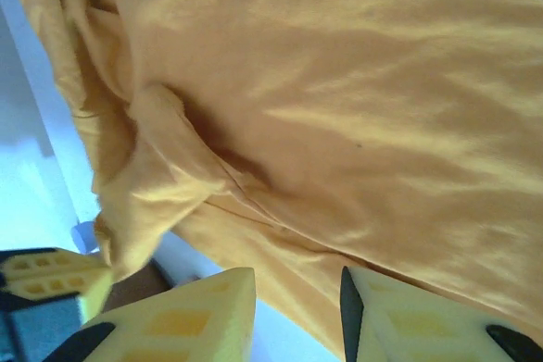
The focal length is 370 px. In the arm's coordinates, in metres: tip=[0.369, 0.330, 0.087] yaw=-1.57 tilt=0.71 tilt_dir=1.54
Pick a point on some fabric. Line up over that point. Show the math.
Fabric: pixel (322, 103)
Where the gripper would land: (416, 182)
Error right in the image: about -0.047 m
Error up in the image: about 0.022 m
Image right, in the arm's axes = (cos(yaw), sin(yaw)) = (cos(-1.57), sin(-1.57)) = (0.001, -1.000)
Image up, in the arm's axes = (-sin(yaw), cos(yaw)) = (1.000, 0.001)
Move = error right * image right + error up * image up = -0.047 * (0.001, -1.000) + 0.022 * (1.000, 0.001) = (0.022, 0.047) m
New position = tip + move = (0.369, 0.330) + (0.022, 0.047) = (0.391, 0.377) m
Length of the move = sqrt(0.022^2 + 0.047^2) = 0.052 m
Lined up before the move (within 0.02 m)? 0.052 >= 0.02, so no
